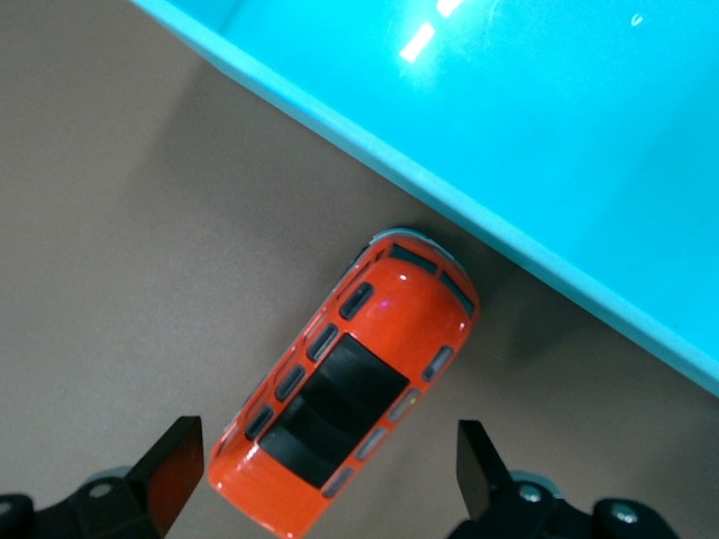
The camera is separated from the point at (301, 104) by 9.6 centimetres.
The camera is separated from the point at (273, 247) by 19.5 centimetres.
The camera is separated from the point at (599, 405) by 19.9 centimetres.
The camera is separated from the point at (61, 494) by 20.7 centimetres.
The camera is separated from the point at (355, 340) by 14.4 centimetres.
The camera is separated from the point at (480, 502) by 11.8 centimetres.
